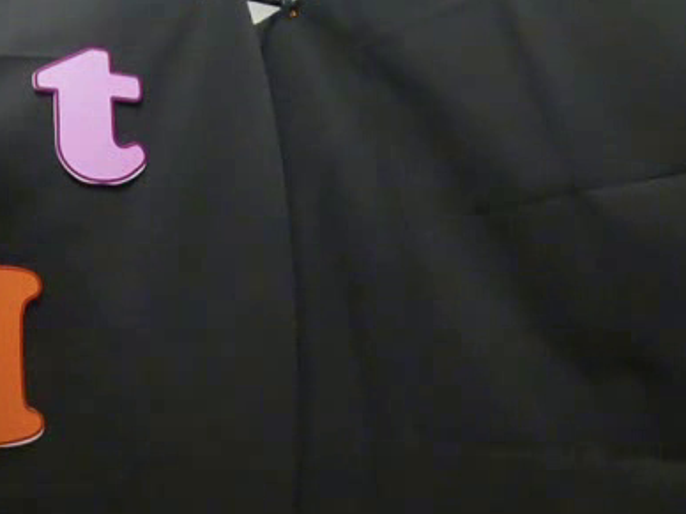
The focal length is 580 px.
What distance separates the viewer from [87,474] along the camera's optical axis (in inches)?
15.38

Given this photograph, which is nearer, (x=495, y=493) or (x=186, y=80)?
(x=495, y=493)

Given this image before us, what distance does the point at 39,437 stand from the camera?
0.373m

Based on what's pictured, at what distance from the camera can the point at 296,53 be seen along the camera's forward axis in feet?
1.846

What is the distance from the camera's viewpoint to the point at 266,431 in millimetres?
486

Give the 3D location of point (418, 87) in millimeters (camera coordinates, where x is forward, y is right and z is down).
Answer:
(480, 78, -163)

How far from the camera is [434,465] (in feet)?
1.443

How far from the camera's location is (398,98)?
49.3 cm

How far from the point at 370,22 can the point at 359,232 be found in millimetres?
229

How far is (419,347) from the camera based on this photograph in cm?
46.3

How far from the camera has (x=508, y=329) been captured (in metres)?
0.418

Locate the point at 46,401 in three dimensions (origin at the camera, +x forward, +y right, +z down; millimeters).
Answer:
(381, -225, 129)

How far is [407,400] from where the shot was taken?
0.463 meters

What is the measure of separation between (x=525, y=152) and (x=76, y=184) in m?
0.360

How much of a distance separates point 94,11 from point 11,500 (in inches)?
20.08

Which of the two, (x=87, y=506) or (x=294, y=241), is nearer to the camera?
(x=87, y=506)

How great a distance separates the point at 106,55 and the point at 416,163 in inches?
11.41

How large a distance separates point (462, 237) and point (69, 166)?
0.322 metres

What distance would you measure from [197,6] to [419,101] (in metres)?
0.252

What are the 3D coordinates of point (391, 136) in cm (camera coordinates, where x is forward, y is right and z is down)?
(49.6, 5.0, -11.7)

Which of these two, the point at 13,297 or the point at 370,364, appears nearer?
the point at 13,297
